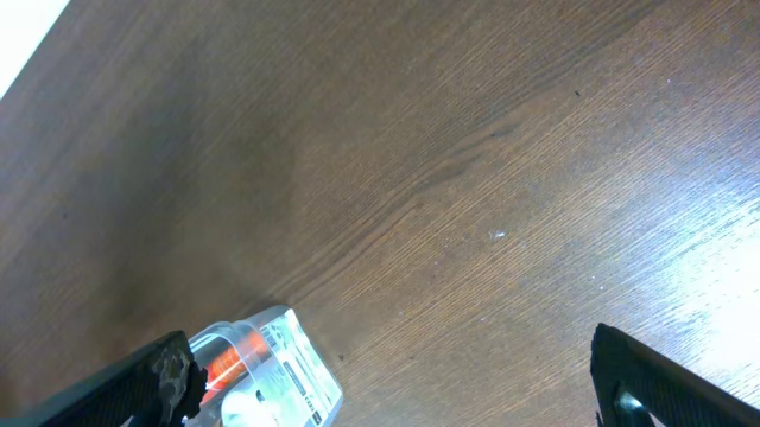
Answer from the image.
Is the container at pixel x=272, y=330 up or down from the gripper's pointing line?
down

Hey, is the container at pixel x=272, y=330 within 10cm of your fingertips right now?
no

